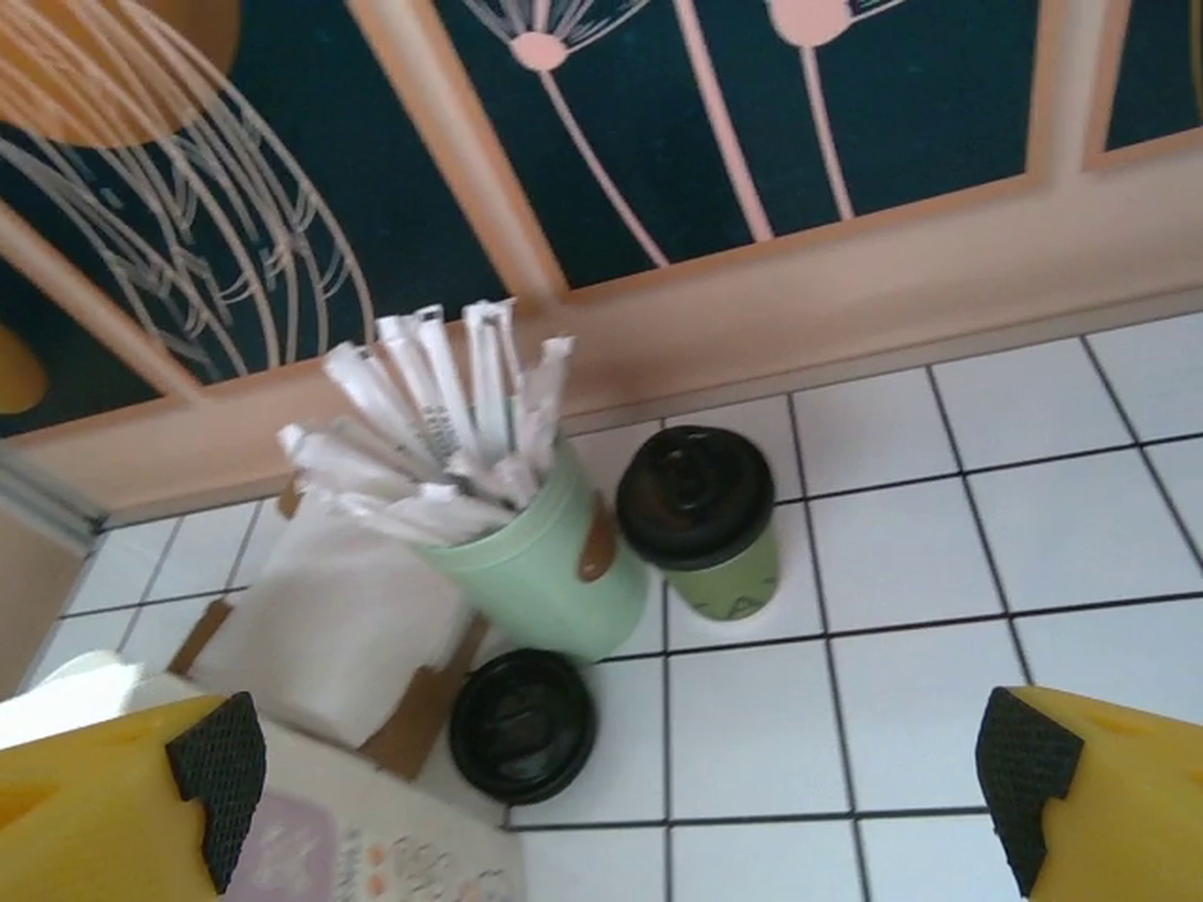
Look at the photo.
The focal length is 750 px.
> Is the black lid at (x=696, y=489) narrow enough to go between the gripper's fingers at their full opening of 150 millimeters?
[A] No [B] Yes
B
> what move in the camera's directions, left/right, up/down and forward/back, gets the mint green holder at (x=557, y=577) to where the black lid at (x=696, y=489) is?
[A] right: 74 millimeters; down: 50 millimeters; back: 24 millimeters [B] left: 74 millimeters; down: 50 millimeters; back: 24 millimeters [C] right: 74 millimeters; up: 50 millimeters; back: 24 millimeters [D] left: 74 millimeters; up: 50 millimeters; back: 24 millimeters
C
